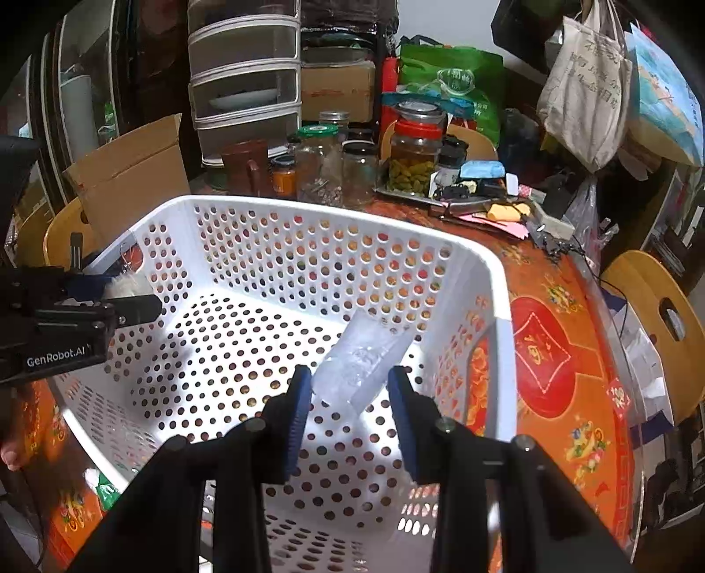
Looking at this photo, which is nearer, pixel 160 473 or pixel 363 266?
pixel 160 473

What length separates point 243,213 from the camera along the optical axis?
8.60 inches

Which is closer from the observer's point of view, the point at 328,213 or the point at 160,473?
the point at 160,473

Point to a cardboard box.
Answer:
(132, 176)

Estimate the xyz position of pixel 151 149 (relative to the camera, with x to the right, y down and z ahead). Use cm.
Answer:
(-34.8, -27.0, 32.2)

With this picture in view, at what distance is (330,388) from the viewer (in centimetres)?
13.0

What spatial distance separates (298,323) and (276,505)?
17.0 cm

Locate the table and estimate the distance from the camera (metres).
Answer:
[555,335], 0.272 metres

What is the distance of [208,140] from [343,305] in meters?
0.49

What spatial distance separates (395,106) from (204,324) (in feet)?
1.63

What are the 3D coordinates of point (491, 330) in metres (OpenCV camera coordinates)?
(0.074, 0.014, 0.128)

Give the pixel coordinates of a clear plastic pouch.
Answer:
(364,364)

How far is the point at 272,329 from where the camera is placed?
261 mm

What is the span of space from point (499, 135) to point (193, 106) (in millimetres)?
959

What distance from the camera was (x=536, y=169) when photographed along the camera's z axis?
71.9 centimetres

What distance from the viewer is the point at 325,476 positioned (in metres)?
0.17

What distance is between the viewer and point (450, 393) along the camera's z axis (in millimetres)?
161

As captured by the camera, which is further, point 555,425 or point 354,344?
point 555,425

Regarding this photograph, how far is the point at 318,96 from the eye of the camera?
0.69 meters

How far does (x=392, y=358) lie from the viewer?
0.14 meters
